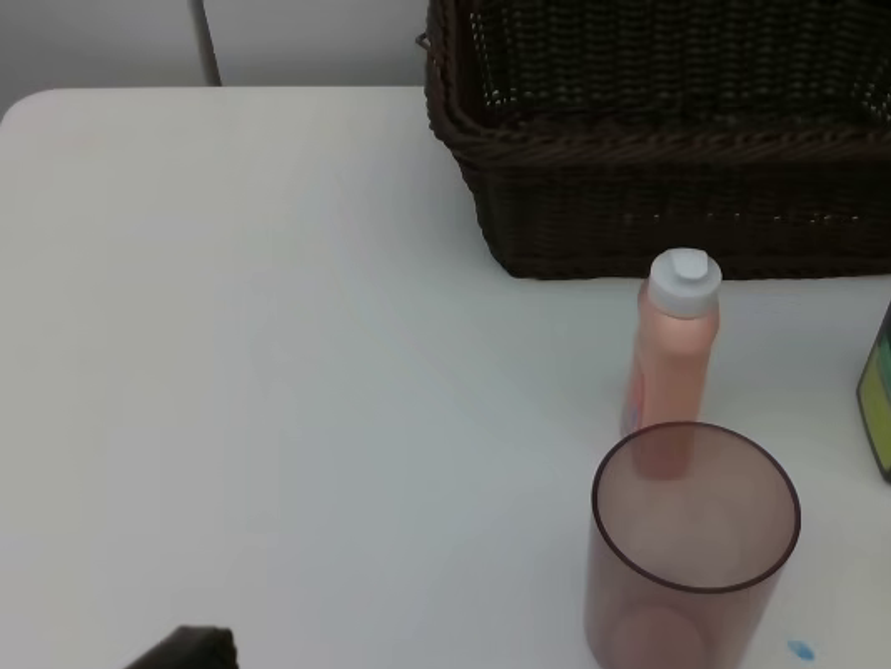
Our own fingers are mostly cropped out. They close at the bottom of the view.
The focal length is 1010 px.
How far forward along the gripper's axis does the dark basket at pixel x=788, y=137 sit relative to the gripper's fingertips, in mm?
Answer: 379 mm
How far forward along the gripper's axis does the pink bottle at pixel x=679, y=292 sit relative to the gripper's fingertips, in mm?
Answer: 275 mm
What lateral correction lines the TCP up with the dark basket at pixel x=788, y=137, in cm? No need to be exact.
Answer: 11 cm to the right
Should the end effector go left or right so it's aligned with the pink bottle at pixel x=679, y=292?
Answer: Right
